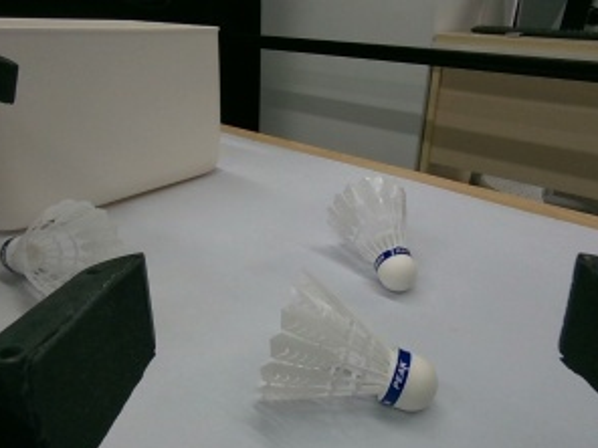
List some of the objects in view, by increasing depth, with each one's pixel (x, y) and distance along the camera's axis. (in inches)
1. white shuttlecock: [322, 350]; 7.5 in
2. white shuttlecock: [368, 214]; 12.0 in

